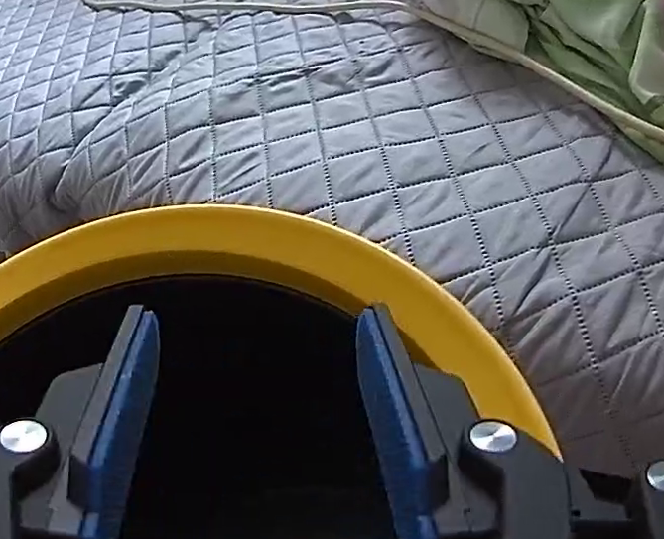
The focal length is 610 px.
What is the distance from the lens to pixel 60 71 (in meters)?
0.547

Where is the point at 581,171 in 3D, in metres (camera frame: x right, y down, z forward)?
(0.146, -0.052, 0.332)

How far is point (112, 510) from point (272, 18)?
512mm

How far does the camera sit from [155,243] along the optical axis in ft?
0.753

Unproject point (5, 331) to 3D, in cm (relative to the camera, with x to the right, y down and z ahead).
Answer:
(-13.7, 3.1, 23.4)

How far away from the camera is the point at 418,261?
0.319 meters

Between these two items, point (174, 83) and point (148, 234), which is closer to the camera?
point (148, 234)

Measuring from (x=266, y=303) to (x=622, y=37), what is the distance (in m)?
0.279

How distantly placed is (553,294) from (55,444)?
0.256 meters

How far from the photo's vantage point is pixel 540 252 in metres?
0.304

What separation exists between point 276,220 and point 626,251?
18.8cm

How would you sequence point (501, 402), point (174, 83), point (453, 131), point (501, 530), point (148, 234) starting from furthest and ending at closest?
1. point (174, 83)
2. point (453, 131)
3. point (148, 234)
4. point (501, 402)
5. point (501, 530)

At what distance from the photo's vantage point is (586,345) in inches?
10.59

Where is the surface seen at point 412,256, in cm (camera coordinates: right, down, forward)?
(4.2, -0.6, 32.2)

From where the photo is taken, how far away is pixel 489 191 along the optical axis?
0.338m

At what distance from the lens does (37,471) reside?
0.235 ft

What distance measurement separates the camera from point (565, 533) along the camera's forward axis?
0.215ft

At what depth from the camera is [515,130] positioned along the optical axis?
0.364 metres

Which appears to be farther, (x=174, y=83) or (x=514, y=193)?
(x=174, y=83)

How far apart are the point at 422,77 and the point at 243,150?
0.138 meters

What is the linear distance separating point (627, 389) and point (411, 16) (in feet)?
1.132

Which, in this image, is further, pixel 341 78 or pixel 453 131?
pixel 341 78

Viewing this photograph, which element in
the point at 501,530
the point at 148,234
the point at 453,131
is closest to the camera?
the point at 501,530
